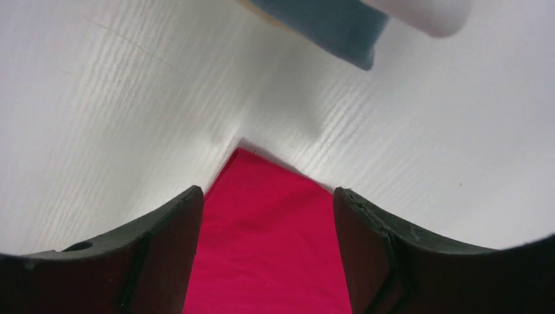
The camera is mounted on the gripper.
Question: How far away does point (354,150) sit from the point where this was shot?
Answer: Roughly 7.0 inches

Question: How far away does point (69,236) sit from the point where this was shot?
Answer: Roughly 8.1 inches

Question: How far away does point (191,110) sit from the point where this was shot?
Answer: Roughly 6.3 inches

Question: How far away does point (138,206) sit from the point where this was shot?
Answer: Roughly 7.7 inches

